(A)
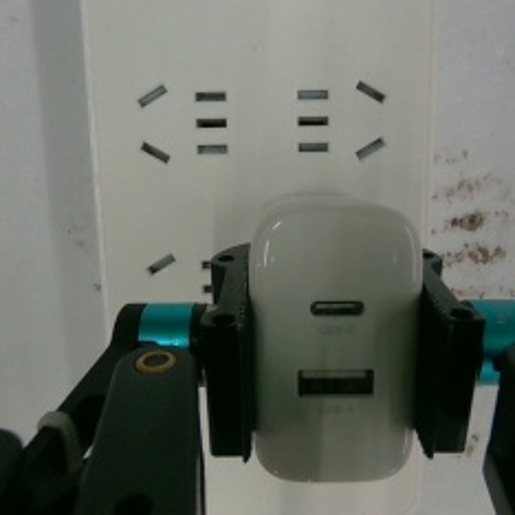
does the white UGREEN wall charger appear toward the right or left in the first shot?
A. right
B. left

A

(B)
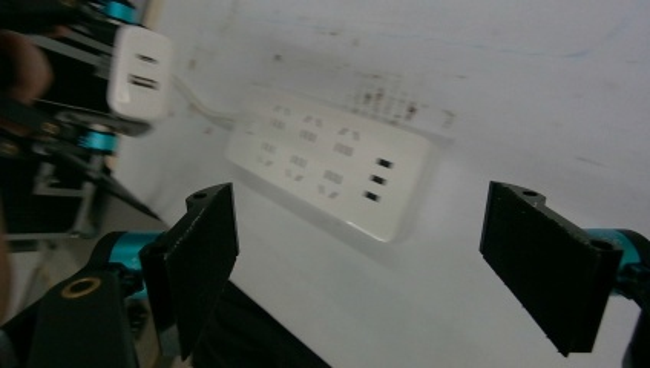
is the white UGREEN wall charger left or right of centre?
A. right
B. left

B

